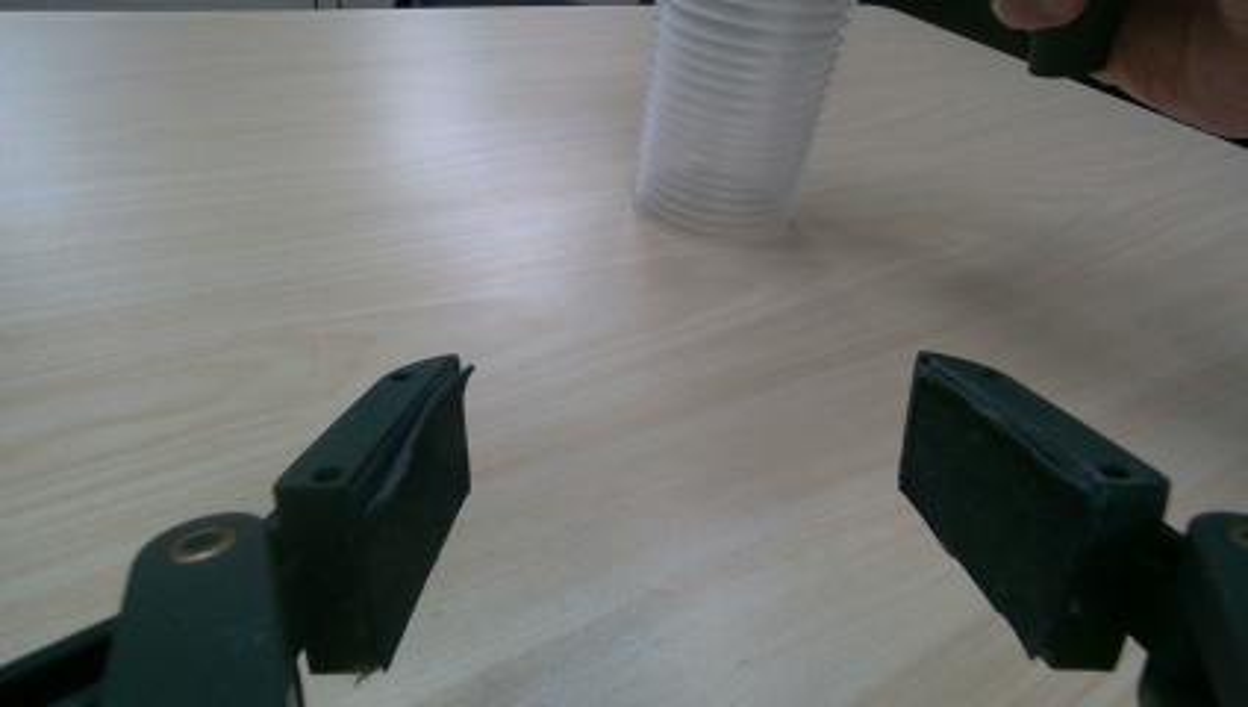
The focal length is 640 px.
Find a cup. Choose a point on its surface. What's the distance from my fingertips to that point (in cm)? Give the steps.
Where the fingertips would meet: pixel (678, 396), depth: about 11.4 cm
Cup: pixel (743, 60), depth: about 21.5 cm
Ahead = object depth - fingertip depth = 21.5 - 11.4 = 10.1 cm
Right of the fingertips: about 3.0 cm
Down from the fingertips: about -10.6 cm
Distance = sqrt(ahead^2 + right^2 + down^2) = sqrt(10.1^2 + 3.0^2 + (-10.6)^2) = 14.9 cm
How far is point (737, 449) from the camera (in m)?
0.18
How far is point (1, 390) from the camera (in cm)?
16.7
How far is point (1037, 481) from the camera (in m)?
0.07
